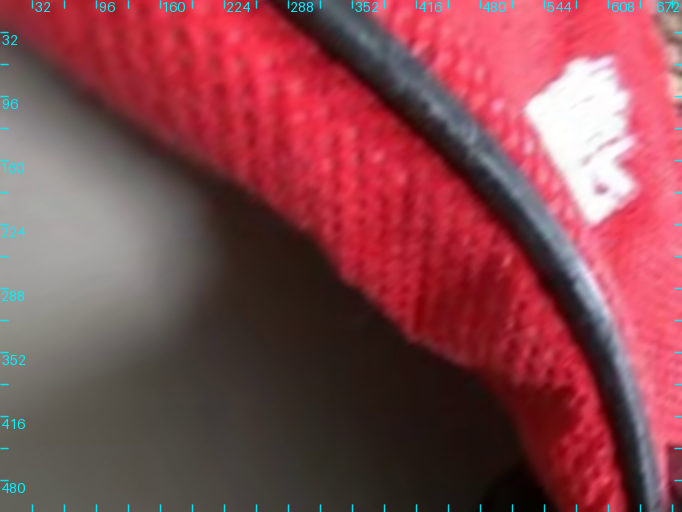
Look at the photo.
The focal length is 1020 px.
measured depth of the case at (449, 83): 6.4 centimeters
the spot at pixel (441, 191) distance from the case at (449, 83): 0.7 centimeters
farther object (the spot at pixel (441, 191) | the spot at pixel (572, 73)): the spot at pixel (572, 73)
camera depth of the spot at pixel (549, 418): 6.7 centimeters
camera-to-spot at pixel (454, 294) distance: 6.5 centimeters
